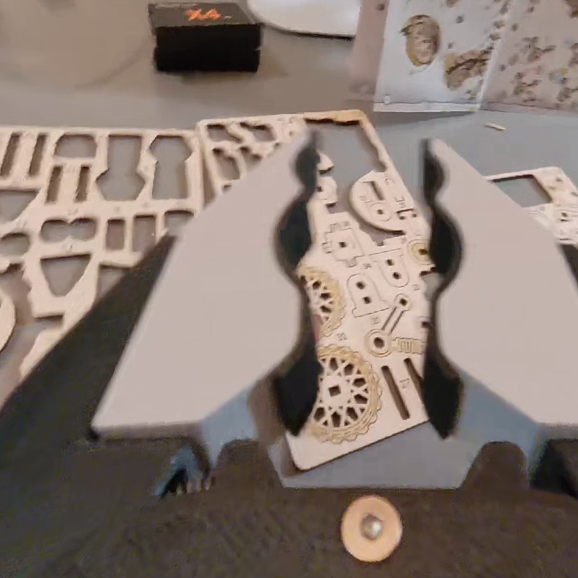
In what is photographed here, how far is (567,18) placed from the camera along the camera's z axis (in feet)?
0.835

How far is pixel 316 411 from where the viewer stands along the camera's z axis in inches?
7.20

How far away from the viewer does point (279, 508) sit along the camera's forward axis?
58mm

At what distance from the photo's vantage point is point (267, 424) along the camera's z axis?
7.6 cm

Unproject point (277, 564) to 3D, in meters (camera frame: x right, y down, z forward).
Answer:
(0.000, 0.025, 0.055)

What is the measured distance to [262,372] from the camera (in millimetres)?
75

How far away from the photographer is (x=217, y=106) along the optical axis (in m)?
0.258

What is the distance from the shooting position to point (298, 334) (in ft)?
0.259

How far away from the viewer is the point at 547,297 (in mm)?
78

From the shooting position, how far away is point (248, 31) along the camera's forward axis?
257 millimetres
